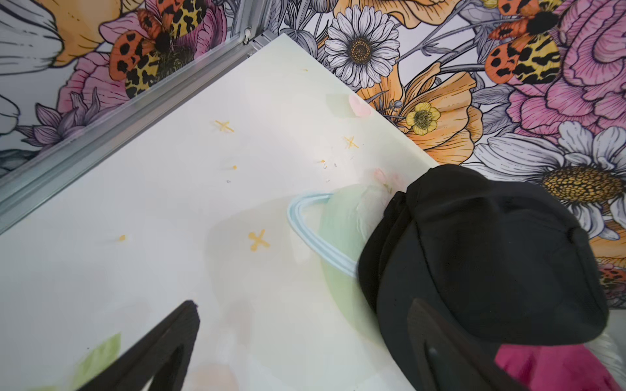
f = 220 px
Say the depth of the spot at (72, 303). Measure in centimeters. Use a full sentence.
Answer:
Along the camera's viewing axis, the spot at (72, 303) is 15.3 centimeters out.
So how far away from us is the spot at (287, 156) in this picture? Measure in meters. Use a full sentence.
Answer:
In this image, the depth of the spot at (287, 156) is roughly 0.294 meters.
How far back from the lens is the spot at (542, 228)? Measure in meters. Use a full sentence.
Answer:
Relative to the camera, the spot at (542, 228) sits at a depth of 0.197 meters.
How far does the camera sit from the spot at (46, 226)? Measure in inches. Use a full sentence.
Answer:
The estimated depth of the spot at (46, 226) from the camera is 6.5 inches.
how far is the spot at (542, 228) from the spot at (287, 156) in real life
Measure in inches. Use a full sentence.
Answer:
Measured point to point, the spot at (287, 156) and the spot at (542, 228) are 10.5 inches apart.
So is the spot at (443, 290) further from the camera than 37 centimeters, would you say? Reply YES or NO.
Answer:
NO
